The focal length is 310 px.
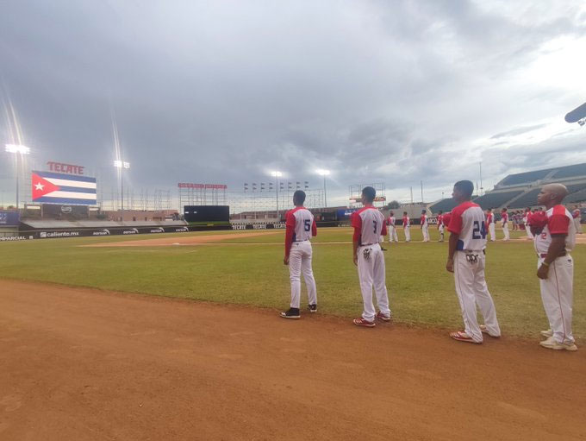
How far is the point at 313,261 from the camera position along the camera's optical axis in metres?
11.7

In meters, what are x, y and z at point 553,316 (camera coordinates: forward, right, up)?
(3.63, 3.07, -1.13)

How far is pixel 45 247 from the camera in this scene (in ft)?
78.3

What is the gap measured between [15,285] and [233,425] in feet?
30.2

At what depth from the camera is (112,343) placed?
3.98 meters

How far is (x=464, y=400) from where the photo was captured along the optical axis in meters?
2.55

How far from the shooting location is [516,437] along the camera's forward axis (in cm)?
209

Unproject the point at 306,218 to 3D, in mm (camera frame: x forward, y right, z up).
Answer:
(5164, 224, 29)

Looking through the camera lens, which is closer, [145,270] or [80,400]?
[80,400]

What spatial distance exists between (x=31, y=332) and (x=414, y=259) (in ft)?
35.8

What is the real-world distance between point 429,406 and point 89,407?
9.02 ft

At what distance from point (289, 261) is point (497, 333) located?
121 inches

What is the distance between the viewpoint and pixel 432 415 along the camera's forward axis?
7.70 feet

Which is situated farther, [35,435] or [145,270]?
[145,270]

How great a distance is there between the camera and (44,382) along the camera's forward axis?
2.94 m

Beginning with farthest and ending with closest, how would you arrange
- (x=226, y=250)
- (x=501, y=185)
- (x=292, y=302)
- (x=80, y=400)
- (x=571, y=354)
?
1. (x=501, y=185)
2. (x=226, y=250)
3. (x=292, y=302)
4. (x=571, y=354)
5. (x=80, y=400)

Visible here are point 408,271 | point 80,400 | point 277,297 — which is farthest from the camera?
point 408,271

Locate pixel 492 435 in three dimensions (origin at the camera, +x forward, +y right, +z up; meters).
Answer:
(2.13, 1.38, -1.48)

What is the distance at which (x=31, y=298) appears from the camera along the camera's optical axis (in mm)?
6676

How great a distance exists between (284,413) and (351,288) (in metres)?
4.73

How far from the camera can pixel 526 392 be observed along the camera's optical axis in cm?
267

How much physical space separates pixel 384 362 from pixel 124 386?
8.42 ft

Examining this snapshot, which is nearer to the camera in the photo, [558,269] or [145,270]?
[558,269]
